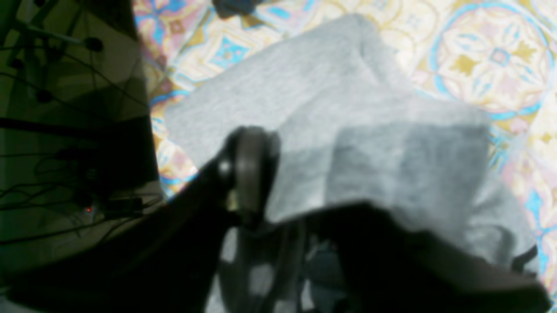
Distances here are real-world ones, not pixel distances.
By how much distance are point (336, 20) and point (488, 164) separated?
0.498ft

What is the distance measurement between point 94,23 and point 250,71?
1.52 m

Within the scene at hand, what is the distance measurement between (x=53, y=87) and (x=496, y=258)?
181.7 centimetres

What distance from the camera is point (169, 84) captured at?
221 mm

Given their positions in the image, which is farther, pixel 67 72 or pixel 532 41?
pixel 67 72

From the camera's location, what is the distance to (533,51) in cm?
15.9

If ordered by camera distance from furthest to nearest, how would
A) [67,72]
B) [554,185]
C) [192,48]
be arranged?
1. [67,72]
2. [192,48]
3. [554,185]

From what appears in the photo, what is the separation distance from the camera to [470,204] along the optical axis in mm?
158

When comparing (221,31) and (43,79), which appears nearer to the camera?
(221,31)

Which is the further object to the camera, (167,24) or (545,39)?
(167,24)

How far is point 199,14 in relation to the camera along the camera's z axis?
21.5 cm

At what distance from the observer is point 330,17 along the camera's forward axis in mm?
189

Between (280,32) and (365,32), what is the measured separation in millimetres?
68

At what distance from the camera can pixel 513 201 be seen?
15.7 centimetres

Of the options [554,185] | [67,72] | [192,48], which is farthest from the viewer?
[67,72]

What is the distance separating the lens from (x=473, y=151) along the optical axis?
16.1 centimetres

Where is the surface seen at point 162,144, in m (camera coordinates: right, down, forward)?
(-0.107, -0.011, 0.221)

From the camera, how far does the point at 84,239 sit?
110.4 cm

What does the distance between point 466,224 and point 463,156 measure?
0.04 m

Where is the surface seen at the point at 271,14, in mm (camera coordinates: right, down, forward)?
(-6, -120, 201)

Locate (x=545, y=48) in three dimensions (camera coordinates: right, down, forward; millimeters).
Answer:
(181, -74, 158)

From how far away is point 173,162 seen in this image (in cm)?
21.7

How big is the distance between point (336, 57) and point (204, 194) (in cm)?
15.7
